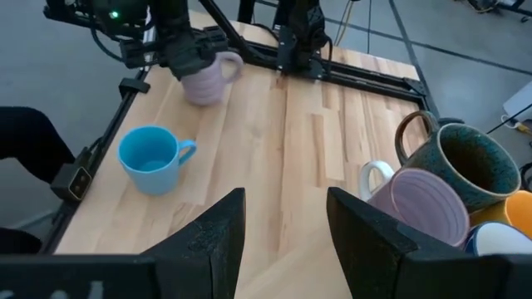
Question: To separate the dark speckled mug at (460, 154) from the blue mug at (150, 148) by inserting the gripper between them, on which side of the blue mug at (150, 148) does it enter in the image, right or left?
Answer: right

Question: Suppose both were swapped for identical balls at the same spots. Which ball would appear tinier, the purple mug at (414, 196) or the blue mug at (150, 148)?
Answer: the blue mug

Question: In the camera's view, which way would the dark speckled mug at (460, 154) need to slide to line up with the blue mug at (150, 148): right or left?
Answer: left

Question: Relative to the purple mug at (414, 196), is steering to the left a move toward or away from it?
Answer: away from

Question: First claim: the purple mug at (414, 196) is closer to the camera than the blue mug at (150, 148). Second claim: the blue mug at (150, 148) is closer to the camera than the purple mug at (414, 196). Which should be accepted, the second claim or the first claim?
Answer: the first claim

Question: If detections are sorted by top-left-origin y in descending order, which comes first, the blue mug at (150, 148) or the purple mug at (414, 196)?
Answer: the purple mug

